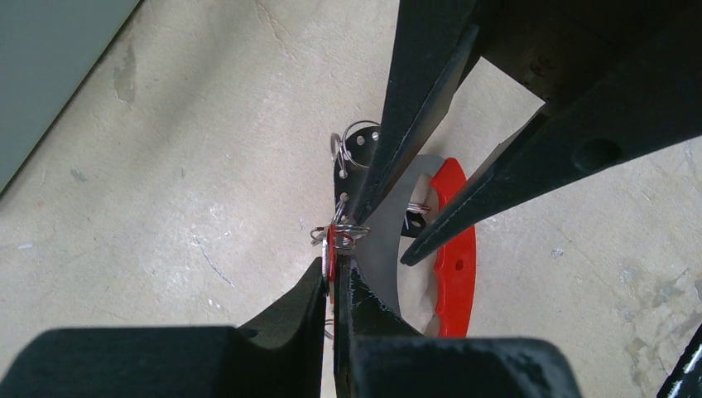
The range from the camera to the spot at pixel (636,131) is 6.6cm.
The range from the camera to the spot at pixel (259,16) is 20.7cm.
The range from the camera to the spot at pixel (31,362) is 3.1cm.
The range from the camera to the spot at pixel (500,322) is 21.2cm.
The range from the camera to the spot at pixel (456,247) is 19.9cm.
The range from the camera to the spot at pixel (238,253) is 21.1cm.
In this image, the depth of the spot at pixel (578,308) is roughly 21.1cm.
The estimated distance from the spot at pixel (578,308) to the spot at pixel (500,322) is 4.8cm.
